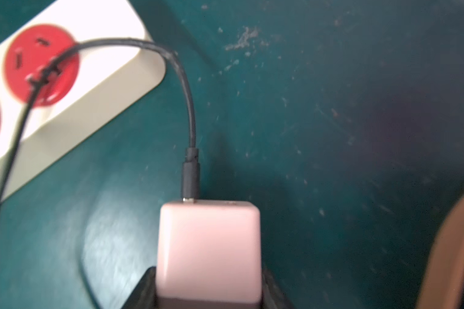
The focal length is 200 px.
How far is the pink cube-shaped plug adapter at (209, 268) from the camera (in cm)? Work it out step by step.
True span ≈ 4.0 cm
Edge pixels: (157, 266), (261, 270)
Span in pixels = √((261 - 157)² + (270 - 266)²) = 104 px
Distance from the camera = focal length × true span / span in pixels = 200 × 4.0 / 104 = 7.7 cm
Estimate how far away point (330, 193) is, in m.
0.109
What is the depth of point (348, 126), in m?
0.112
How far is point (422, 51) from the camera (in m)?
0.114
